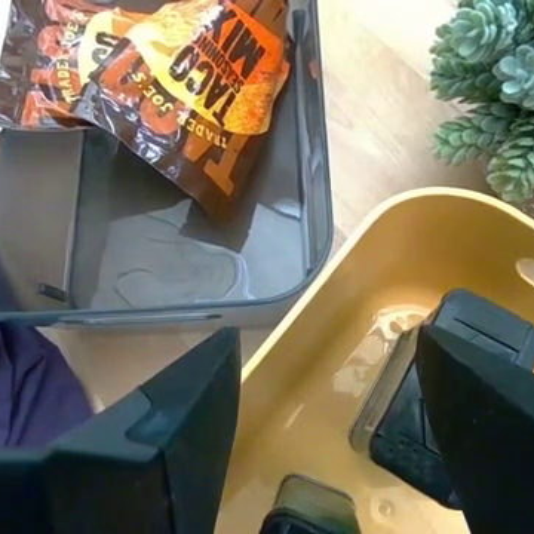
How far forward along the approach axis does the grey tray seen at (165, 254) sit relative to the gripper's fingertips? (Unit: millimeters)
The grey tray seen at (165, 254): 138 mm.
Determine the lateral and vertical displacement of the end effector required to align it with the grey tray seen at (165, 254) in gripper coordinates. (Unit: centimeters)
The gripper should go 7.1 cm left and 2.5 cm down.
